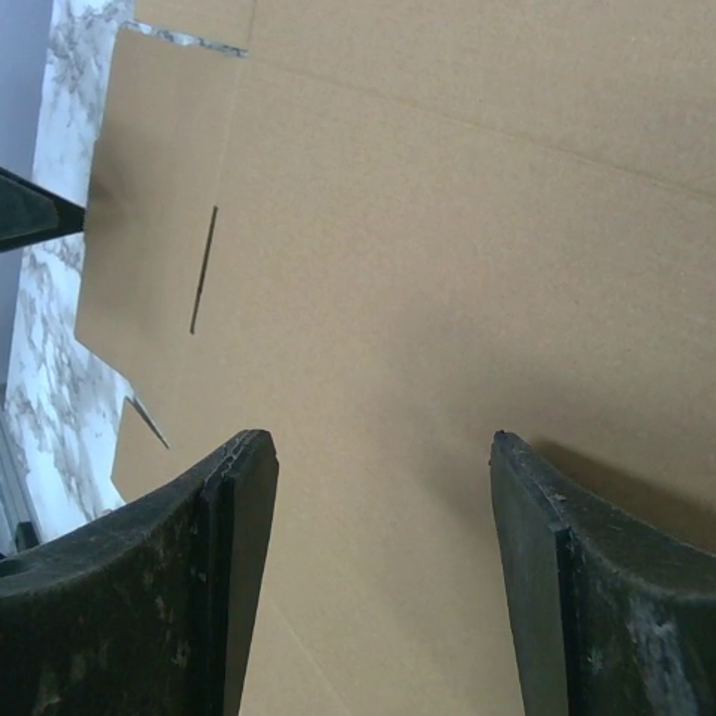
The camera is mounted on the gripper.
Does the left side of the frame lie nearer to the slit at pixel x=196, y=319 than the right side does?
Yes.
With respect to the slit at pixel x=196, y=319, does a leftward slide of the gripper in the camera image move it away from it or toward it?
Toward it.
